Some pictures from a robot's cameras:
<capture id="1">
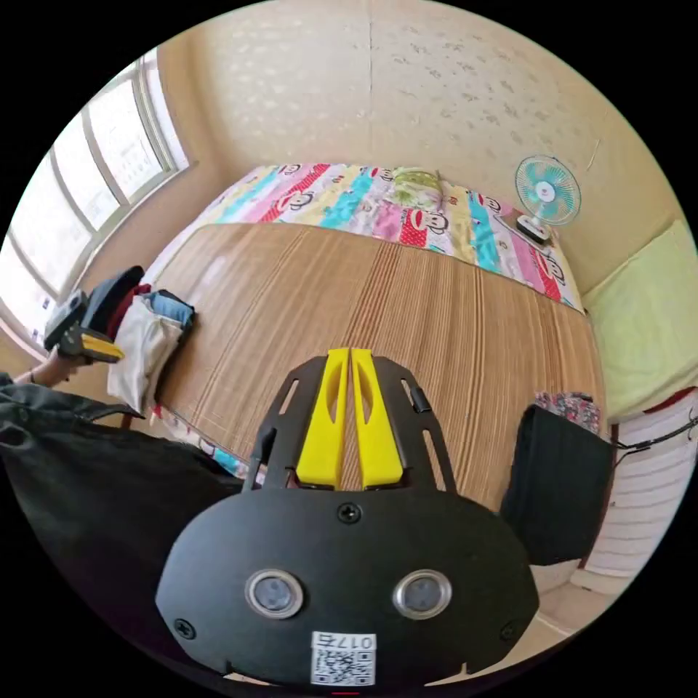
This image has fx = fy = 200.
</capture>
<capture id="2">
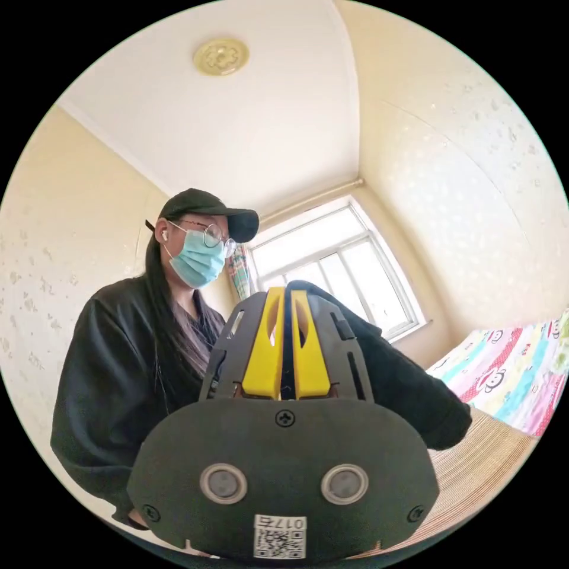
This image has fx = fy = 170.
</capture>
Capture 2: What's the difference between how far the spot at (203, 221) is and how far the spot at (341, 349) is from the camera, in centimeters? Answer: 21.4 centimeters.
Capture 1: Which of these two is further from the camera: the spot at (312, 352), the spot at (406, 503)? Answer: The spot at (312, 352).
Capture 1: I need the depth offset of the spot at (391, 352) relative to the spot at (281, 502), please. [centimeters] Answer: 39.7 centimeters.
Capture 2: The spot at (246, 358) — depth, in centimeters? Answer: 6.9 centimeters.
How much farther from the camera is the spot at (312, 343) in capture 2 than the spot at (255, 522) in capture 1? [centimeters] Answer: 3.6 centimeters.
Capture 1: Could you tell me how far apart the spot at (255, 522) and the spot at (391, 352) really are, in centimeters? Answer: 42.2 centimeters.
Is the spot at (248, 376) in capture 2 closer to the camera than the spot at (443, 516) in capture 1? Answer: No.
